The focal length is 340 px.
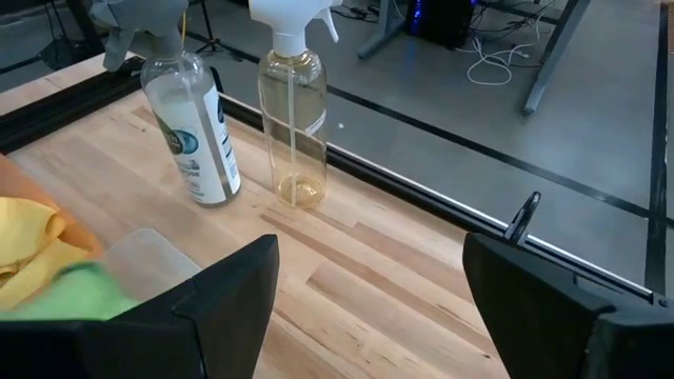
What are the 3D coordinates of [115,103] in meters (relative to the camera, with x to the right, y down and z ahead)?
(-0.426, -0.164, 0.639)

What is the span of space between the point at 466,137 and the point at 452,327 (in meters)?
1.783

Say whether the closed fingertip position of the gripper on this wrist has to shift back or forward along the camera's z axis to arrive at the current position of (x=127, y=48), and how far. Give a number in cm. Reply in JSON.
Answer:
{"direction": "forward", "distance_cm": 19.6}

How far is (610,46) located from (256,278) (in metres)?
3.779

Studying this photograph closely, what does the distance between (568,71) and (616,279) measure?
8.991 ft

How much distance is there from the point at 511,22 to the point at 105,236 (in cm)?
354.6

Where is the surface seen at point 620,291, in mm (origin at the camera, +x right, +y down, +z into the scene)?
(327, 118, 399)

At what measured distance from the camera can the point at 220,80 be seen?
7.476 ft

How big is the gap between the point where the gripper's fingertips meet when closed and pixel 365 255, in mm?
333

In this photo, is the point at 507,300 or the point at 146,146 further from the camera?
the point at 146,146

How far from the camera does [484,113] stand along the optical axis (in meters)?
2.160

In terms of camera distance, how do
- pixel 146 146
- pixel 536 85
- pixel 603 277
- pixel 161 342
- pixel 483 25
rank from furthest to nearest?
pixel 483 25 → pixel 536 85 → pixel 146 146 → pixel 603 277 → pixel 161 342

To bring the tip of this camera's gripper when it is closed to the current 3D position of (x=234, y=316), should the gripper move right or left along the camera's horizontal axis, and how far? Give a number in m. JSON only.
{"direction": "left", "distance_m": 0.034}

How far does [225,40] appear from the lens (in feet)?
8.890

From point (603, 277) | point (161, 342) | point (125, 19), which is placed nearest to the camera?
point (161, 342)

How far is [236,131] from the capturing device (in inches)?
23.30

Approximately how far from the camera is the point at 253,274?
0.275 ft

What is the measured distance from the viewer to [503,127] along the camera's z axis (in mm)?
2065

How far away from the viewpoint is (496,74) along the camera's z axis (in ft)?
8.178

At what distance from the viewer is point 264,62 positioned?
13.64 inches

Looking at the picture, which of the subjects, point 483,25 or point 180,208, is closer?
point 180,208

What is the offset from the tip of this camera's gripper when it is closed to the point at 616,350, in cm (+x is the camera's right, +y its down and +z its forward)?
(3.4, 0.7, -5.4)

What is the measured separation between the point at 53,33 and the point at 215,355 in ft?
11.037

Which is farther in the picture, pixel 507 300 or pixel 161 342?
pixel 507 300

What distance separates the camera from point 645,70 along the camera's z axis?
8.549 ft

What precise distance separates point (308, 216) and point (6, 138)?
50.9cm

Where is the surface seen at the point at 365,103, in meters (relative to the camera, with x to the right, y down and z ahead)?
(0.154, -0.557, 2.190)
